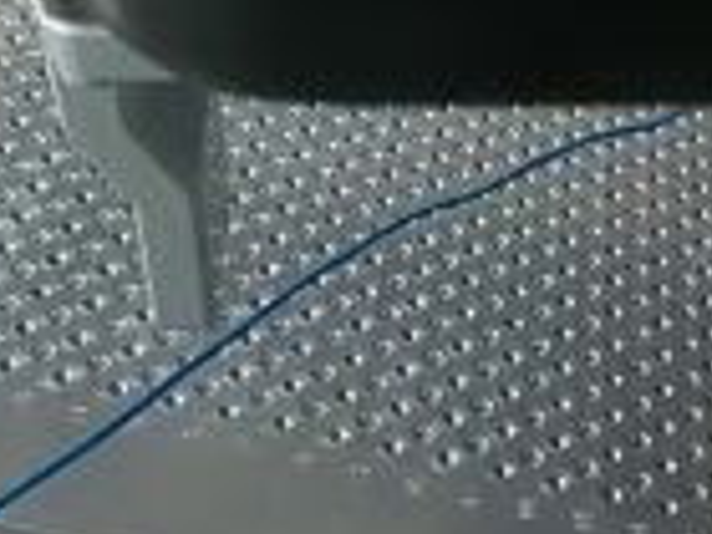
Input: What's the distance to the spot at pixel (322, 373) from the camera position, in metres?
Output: About 0.57 m
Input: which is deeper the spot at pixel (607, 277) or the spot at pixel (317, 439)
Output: The spot at pixel (607, 277)
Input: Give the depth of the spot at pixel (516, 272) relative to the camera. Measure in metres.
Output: About 0.63 m
